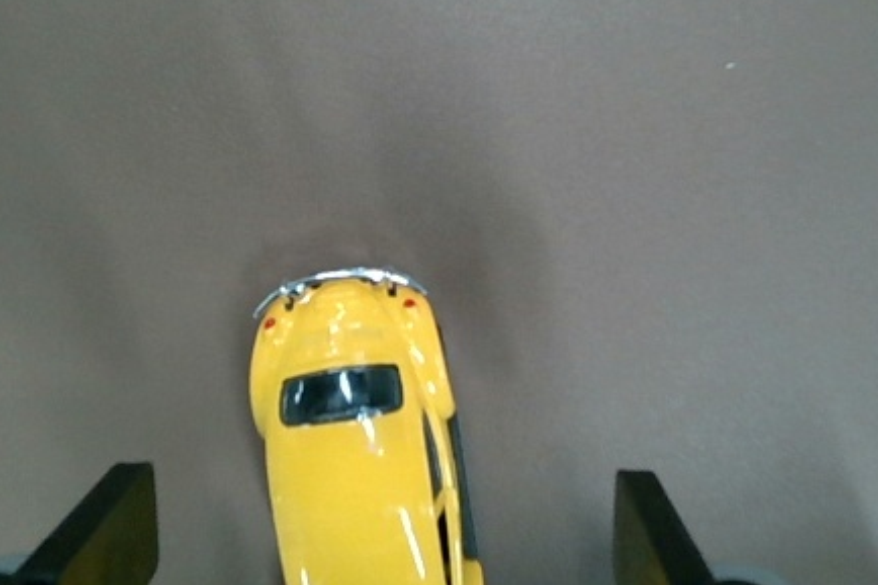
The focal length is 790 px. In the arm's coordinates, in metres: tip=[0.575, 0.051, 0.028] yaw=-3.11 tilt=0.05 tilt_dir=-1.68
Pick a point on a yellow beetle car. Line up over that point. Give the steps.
Yellow beetle car: at (365, 494)
Going straight down, the gripper lands at: (393, 480)
Error right in the image ≈ -0.006 m
Error up in the image ≈ -0.003 m
Image right, in the arm's axes = (cos(yaw), sin(yaw)) = (cos(-3.11), sin(-3.11)) = (-1.000, -0.032)
Image up, in the arm's axes = (-sin(yaw), cos(yaw)) = (0.032, -1.000)
Move = error right × image right + error up × image up = -0.006 × (-1.000, -0.032) + (-0.003) × (0.032, -1.000) = (0.006, 0.003) m
Goal = tip + move = (0.575, 0.051) + (0.006, 0.003) = (0.581, 0.054) m
Length of the move = √(0.006² + 0.003²) = 0.007 m
Lined up before the move (within 0.02 m)? 0.007 < 0.02, so yes
